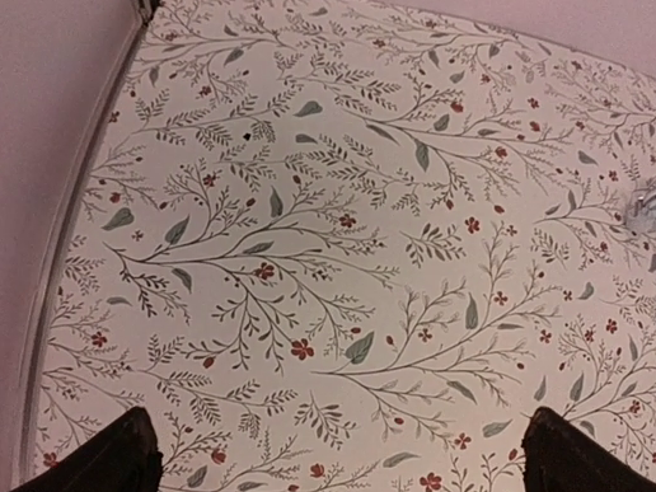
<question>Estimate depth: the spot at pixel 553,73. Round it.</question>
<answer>21 inches.</answer>
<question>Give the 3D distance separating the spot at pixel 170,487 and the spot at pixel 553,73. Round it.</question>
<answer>26 inches.</answer>
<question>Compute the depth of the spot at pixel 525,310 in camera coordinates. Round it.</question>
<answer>16 inches.</answer>
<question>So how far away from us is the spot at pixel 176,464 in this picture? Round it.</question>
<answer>12 inches.</answer>
